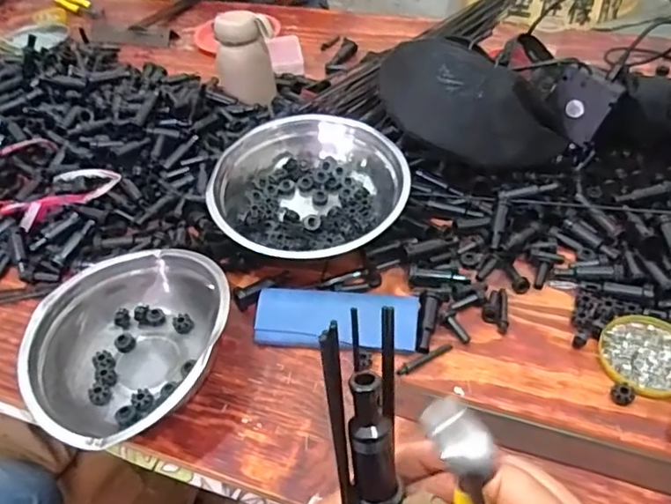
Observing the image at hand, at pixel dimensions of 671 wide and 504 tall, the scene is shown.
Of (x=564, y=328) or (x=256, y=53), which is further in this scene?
(x=256, y=53)

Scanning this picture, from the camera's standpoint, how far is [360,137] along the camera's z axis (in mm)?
666

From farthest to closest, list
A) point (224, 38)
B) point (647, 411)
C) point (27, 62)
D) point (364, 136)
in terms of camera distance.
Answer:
point (27, 62) → point (224, 38) → point (364, 136) → point (647, 411)

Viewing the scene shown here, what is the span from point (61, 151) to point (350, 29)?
0.590 metres

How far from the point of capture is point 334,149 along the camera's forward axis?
2.242 feet

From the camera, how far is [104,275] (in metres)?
0.602

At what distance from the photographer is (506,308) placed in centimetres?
60.1

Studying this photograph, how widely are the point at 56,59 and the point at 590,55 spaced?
904 mm

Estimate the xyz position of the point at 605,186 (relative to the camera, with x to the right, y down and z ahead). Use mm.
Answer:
(331, -80, 714)

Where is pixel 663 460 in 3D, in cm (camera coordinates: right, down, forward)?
(26.4, 16.8, 46.9)

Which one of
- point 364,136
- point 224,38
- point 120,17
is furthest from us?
point 120,17

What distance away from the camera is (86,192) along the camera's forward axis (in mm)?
742

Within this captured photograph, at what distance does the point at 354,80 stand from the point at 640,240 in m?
0.495

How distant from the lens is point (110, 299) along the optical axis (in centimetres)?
61.7

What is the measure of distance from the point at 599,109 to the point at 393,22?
0.557 meters

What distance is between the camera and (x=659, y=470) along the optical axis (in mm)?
468

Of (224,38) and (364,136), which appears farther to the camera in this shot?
(224,38)

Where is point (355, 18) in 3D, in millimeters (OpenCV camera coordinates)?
(39, -466, 1160)

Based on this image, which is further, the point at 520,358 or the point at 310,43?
the point at 310,43

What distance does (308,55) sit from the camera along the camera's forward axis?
1.044m

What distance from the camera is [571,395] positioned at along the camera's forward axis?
0.531 metres

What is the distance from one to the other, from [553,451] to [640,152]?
0.435m

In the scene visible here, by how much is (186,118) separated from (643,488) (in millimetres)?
723
